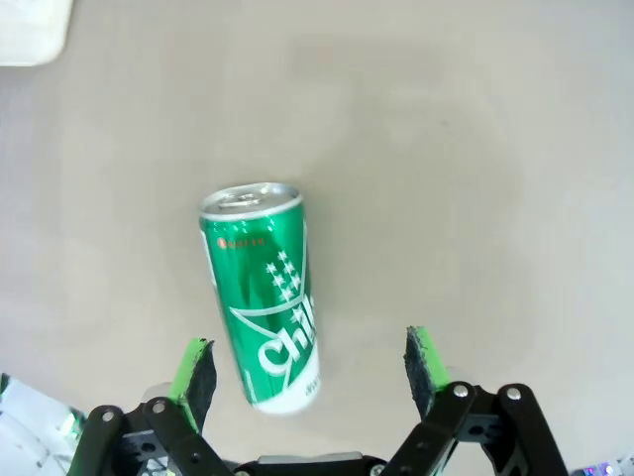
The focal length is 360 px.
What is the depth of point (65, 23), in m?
0.149
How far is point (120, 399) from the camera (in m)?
0.280
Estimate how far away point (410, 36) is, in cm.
15.7
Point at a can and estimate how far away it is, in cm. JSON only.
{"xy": [252, 223], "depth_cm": 15.5}
